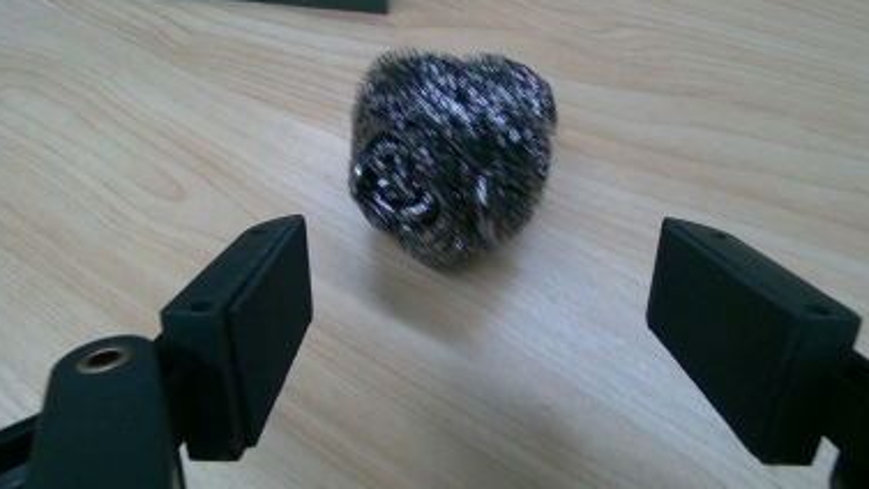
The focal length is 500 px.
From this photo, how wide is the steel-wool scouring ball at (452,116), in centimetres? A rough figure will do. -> Approximately 5 centimetres
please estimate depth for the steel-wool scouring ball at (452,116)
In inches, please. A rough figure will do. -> Approximately 5 inches
